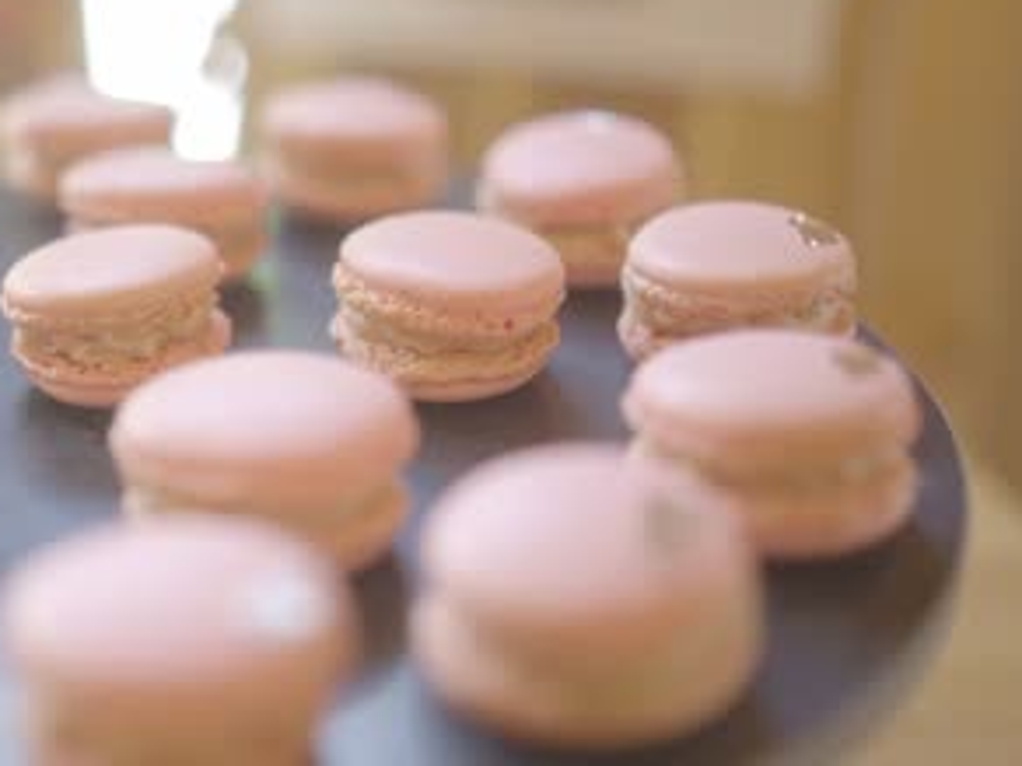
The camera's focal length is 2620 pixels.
the macaron shell located at (180, 624) actual length - 4.5 cm.
estimated width of the pink macaron located at (586, 599) - 4.5 cm.
the macaron filling layer located at (274, 512) maximum length - 4.0 cm.
the macaron shell located at (180, 624) / the pink macaron located at (586, 599) distance - 5.3 cm.
